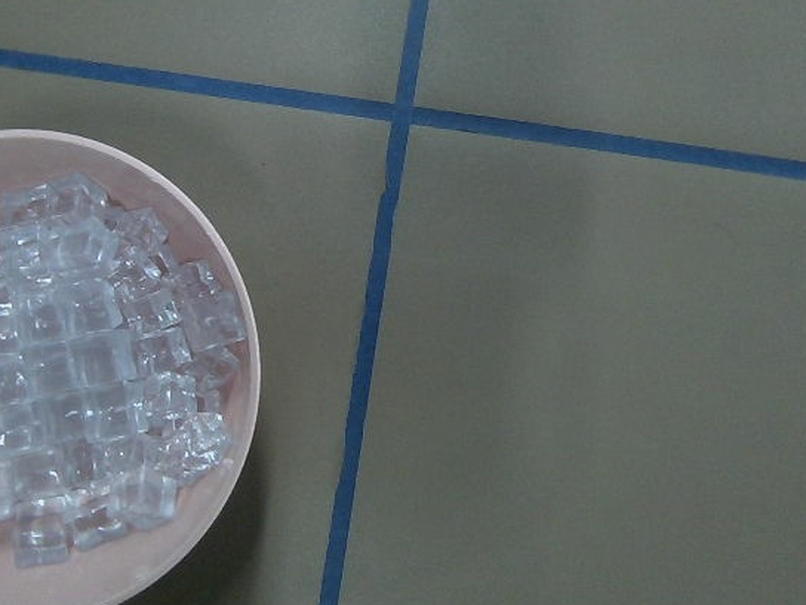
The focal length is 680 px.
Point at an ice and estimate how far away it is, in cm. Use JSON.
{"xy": [42, 530], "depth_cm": 31.6}
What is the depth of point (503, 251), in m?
0.37
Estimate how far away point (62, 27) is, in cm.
38.4
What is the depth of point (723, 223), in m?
0.37
